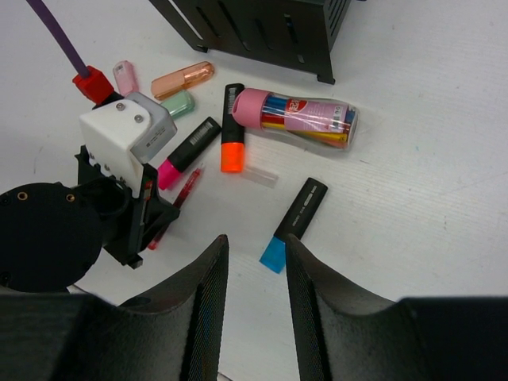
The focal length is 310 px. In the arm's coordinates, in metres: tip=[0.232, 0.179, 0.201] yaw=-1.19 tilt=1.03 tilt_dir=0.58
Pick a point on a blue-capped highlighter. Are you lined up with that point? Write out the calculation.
Blue-capped highlighter: at (300, 213)
Spot straight below the gripper: (315, 232)
Offset right in the image ≈ -0.013 m
Offset up in the image ≈ 0.019 m
Image right, in the arm's axes = (cos(yaw), sin(yaw)) = (cos(-1.19), sin(-1.19)) = (0.372, -0.928)
Image up, in the arm's axes = (-sin(yaw), cos(yaw)) = (0.928, 0.372)
Move = offset right × image right + offset up × image up = -0.013 × (0.372, -0.928) + 0.019 × (0.928, 0.372) = (0.013, 0.019) m
Target = tip + move = (0.232, 0.179) + (0.013, 0.019) = (0.245, 0.198) m
Length of the move = √(0.013² + 0.019²) = 0.023 m
Lined up (within 0.02 m)? 0.023 ≥ 0.02, so no
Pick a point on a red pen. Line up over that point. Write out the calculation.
Red pen: at (184, 194)
Spot straight below the gripper: (315, 232)
Offset right in the image ≈ -0.154 m
Offset up in the image ≈ 0.046 m
Image right, in the arm's axes = (cos(yaw), sin(yaw)) = (cos(-1.19), sin(-1.19)) = (0.372, -0.928)
Image up, in the arm's axes = (-sin(yaw), cos(yaw)) = (0.928, 0.372)
Move = offset right × image right + offset up × image up = -0.154 × (0.372, -0.928) + 0.046 × (0.928, 0.372) = (-0.015, 0.160) m
Target = tip + move = (0.232, 0.179) + (-0.015, 0.160) = (0.217, 0.339) m
Length of the move = √((-0.015)² + 0.160²) = 0.161 m
Already lined up (within 0.02 m)? 0.161 ≥ 0.02, so no
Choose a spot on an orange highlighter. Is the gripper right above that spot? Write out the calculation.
Orange highlighter: at (233, 132)
Spot straight below the gripper: (315, 232)
Offset right in the image ≈ -0.087 m
Offset up in the image ≈ 0.111 m
Image right, in the arm's axes = (cos(yaw), sin(yaw)) = (cos(-1.19), sin(-1.19)) = (0.372, -0.928)
Image up, in the arm's axes = (-sin(yaw), cos(yaw)) = (0.928, 0.372)
Move = offset right × image right + offset up × image up = -0.087 × (0.372, -0.928) + 0.111 × (0.928, 0.372) = (0.071, 0.122) m
Target = tip + move = (0.232, 0.179) + (0.071, 0.122) = (0.303, 0.301) m
Length of the move = √(0.071² + 0.122²) = 0.141 m
Lined up (within 0.02 m)? 0.141 ≥ 0.02, so no
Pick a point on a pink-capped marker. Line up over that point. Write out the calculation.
Pink-capped marker: at (124, 75)
Spot straight below the gripper: (315, 232)
Offset right in the image ≈ -0.244 m
Offset up in the image ≈ 0.206 m
Image right, in the arm's axes = (cos(yaw), sin(yaw)) = (cos(-1.19), sin(-1.19)) = (0.372, -0.928)
Image up, in the arm's axes = (-sin(yaw), cos(yaw)) = (0.928, 0.372)
Move = offset right × image right + offset up × image up = -0.244 × (0.372, -0.928) + 0.206 × (0.928, 0.372) = (0.100, 0.303) m
Target = tip + move = (0.232, 0.179) + (0.100, 0.303) = (0.332, 0.482) m
Length of the move = √(0.100² + 0.303²) = 0.319 m
Already lined up (within 0.02 m)? 0.319 ≥ 0.02, so no
